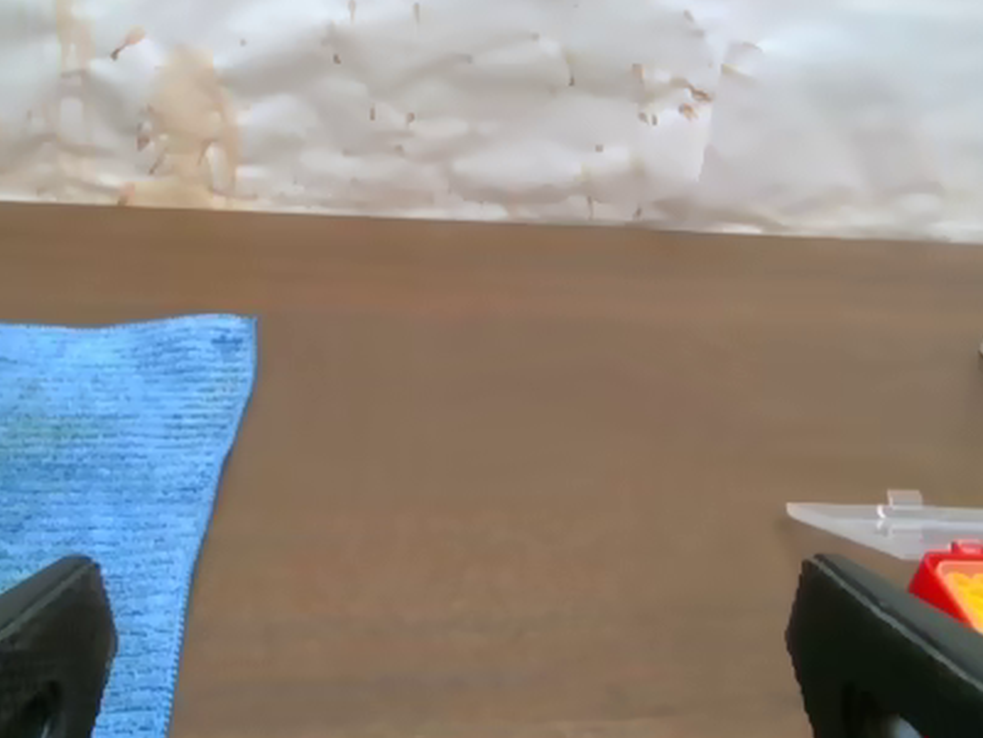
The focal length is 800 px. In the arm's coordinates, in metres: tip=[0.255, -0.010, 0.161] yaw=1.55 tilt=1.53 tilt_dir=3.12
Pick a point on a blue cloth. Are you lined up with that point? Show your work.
Blue cloth: at (69, 459)
Going straight down, the gripper lands: below the image
Error right in the image ≈ -0.160 m
Error up in the image ≈ 0.199 m
Image right, in the arm's axes = (cos(yaw), sin(yaw)) = (cos(1.55), sin(1.55)) = (0.021, 1.000)
Image up, in the arm's axes = (-sin(yaw), cos(yaw)) = (-1.000, 0.021)
Move = error right × image right + error up × image up = -0.160 × (0.021, 1.000) + 0.199 × (-1.000, 0.021) = (-0.202, -0.156) m
New position = tip + move = (0.255, -0.010) + (-0.202, -0.156) = (0.053, -0.166) m
Length of the move = √((-0.202)² + (-0.156)²) = 0.255 m
Lined up (within 0.02 m)? 0.255 ≥ 0.02, so no
